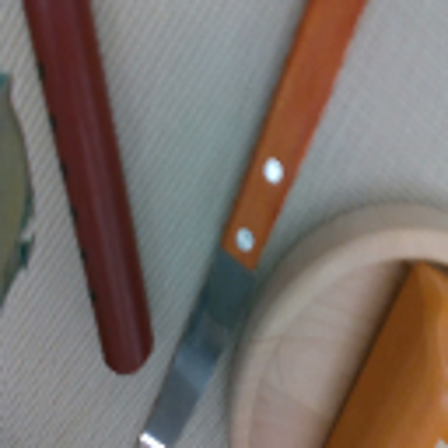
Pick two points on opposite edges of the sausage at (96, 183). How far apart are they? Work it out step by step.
Actual size ≈ 1.6 cm
Opposite edges: (68, 189), (119, 179)
Apparent size = sqrt((119 - 68)^2 + (189 - 179)^2) = 52 px
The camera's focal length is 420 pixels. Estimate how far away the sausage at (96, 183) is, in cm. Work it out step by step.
Distance from the camera = focal length * actual size / apparent size = 420 * 1.6 / 52 = 12.9 cm
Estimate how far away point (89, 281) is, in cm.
14.9
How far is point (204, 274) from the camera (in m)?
0.162
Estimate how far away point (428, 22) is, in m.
0.143
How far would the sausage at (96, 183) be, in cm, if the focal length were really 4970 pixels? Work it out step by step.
Distance from the camera = focal length * actual size / apparent size = 4970 * 1.6 / 52 = 152.9 cm
